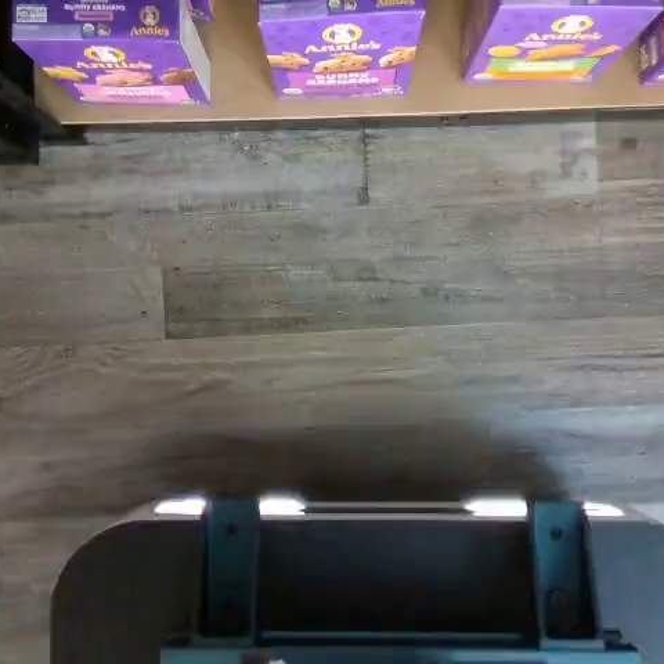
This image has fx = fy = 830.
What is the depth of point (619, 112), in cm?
96.2
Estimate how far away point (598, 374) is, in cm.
95.1
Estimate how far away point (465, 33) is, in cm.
86.5
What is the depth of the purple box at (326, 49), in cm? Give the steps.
Actual span ≈ 13.6 cm
Edges: (266, 49), (415, 49)
Span in pixels = 415 - 266 = 149 px
Depth = focal length · actual span / span in pixels = 830 · 13.6 / 149 = 75.8 cm
